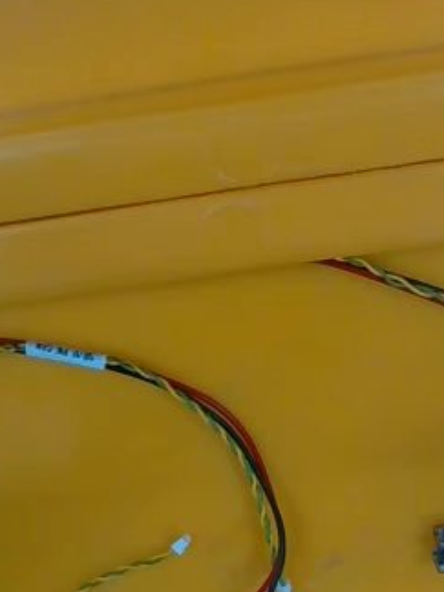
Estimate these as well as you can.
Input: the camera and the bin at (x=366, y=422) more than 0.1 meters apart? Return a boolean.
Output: true
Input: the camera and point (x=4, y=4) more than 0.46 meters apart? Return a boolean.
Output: false
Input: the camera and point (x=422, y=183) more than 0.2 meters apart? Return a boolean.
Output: false
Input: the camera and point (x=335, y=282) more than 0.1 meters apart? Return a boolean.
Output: true
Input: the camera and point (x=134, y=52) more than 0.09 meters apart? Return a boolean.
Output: true
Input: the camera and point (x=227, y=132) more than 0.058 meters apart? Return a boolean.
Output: true
